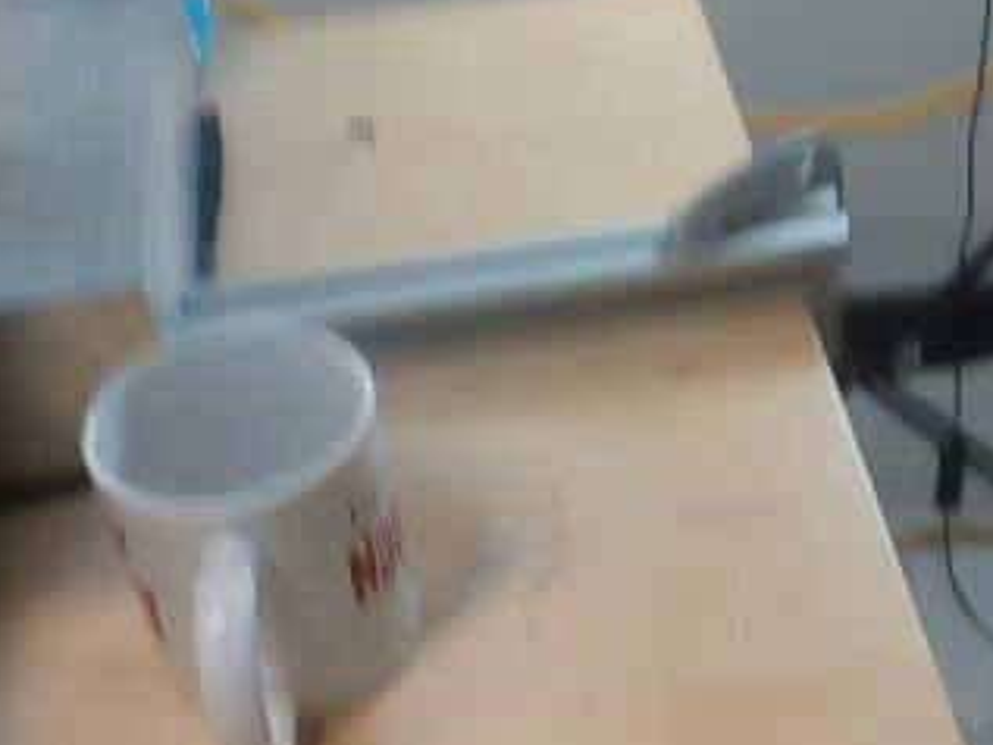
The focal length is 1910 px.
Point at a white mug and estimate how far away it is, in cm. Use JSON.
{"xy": [230, 446], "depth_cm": 57.5}
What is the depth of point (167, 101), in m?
0.723
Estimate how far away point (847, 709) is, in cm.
54.6
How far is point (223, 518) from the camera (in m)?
0.498
